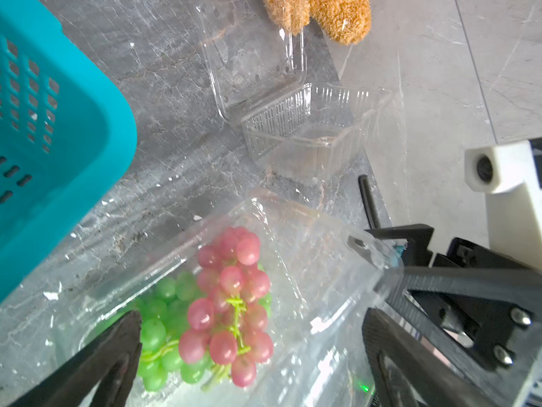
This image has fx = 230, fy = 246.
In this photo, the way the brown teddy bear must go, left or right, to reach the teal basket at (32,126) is left.
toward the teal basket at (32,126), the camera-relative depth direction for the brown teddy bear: closer
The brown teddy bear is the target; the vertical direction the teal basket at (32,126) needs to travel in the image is up.
